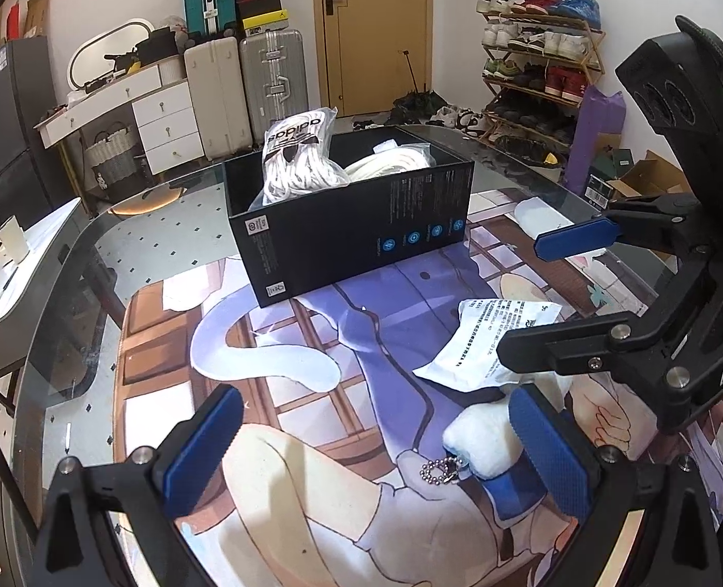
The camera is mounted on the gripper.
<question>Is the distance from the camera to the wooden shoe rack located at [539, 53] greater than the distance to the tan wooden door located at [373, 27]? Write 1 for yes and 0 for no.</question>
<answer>0</answer>
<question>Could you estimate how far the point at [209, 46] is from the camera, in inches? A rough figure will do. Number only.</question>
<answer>44</answer>
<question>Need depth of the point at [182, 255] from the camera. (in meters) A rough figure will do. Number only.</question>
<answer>0.28</answer>
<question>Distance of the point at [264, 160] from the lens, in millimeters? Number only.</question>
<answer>213</answer>
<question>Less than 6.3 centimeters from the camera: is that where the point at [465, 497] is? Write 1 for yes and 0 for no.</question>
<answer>0</answer>
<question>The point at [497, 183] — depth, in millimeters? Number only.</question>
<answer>368</answer>
